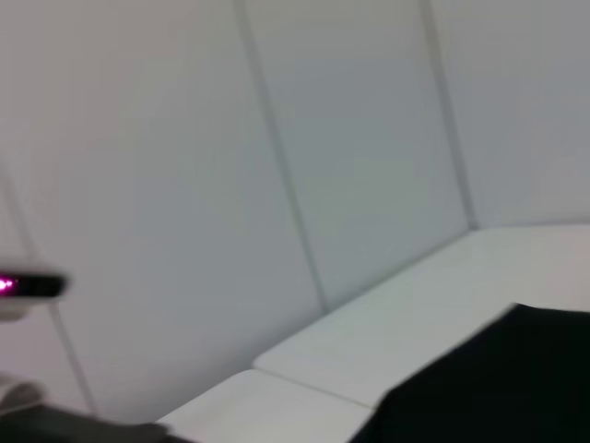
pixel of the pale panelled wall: (x=276, y=138)
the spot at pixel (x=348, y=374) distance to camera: 70.9 cm
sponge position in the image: Not found
